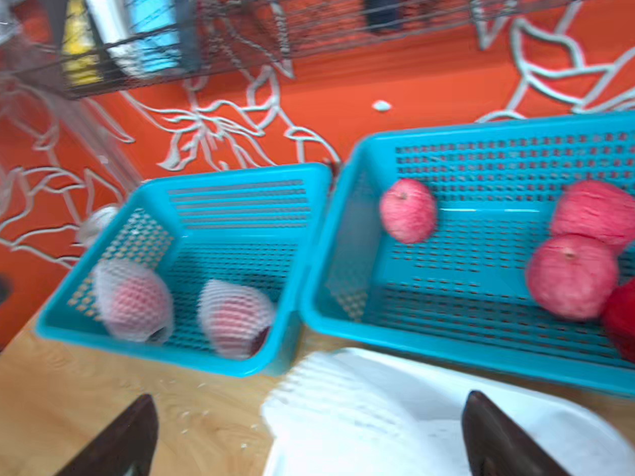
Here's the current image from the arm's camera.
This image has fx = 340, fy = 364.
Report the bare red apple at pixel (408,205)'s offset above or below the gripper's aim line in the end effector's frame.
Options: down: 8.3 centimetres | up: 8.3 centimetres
down: 8.3 centimetres

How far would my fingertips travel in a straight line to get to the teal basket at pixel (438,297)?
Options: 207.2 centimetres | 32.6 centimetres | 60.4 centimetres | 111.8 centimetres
32.6 centimetres

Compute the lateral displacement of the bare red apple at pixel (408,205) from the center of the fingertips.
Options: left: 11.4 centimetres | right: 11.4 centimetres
right: 11.4 centimetres

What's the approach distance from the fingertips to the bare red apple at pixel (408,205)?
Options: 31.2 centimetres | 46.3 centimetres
31.2 centimetres

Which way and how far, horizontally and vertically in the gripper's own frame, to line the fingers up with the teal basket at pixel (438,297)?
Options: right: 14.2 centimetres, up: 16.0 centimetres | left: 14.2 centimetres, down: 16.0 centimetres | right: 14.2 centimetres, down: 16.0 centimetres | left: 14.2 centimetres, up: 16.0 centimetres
right: 14.2 centimetres, down: 16.0 centimetres

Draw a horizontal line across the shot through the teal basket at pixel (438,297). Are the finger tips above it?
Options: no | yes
no

